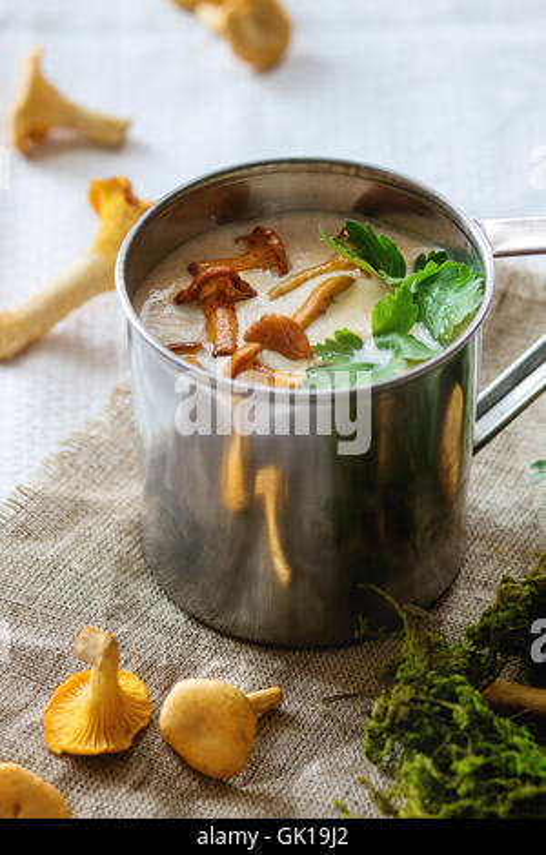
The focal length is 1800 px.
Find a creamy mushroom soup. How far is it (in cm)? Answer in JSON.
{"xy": [306, 302], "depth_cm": 41.3}
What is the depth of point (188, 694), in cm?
38.3
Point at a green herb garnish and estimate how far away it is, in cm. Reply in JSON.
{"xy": [403, 306], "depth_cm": 39.6}
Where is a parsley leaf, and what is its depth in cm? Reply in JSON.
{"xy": [346, 362], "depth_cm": 39.3}
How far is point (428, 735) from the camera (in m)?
0.365
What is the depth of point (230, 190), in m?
0.433
